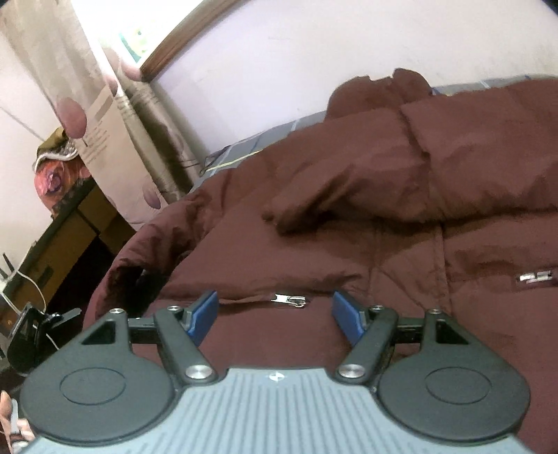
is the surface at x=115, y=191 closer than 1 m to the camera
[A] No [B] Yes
B
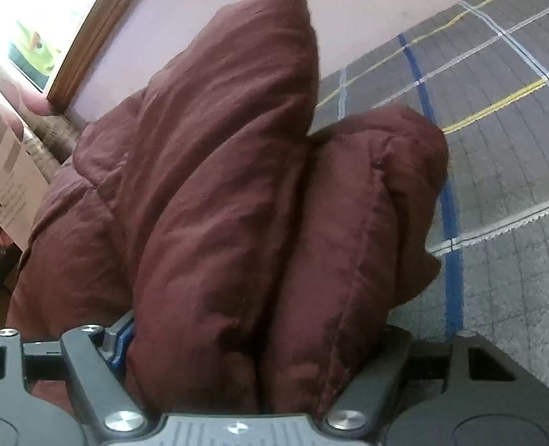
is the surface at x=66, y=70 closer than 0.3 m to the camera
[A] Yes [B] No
B
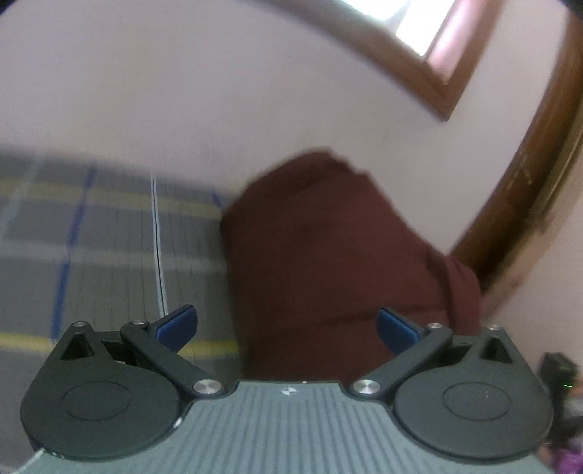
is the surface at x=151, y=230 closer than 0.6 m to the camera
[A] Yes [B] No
A
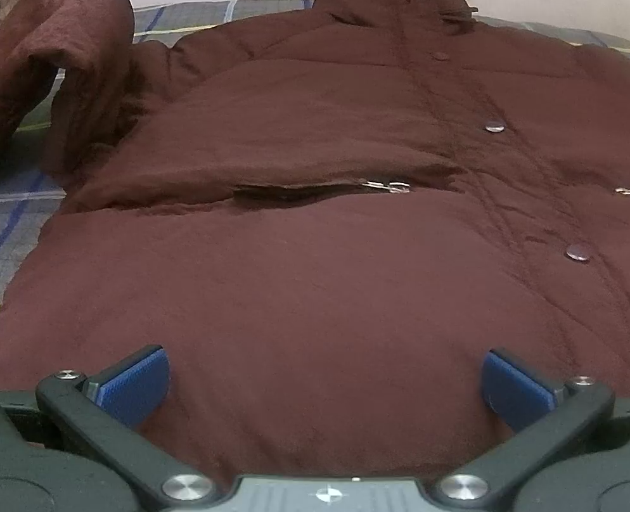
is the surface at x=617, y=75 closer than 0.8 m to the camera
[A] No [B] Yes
B
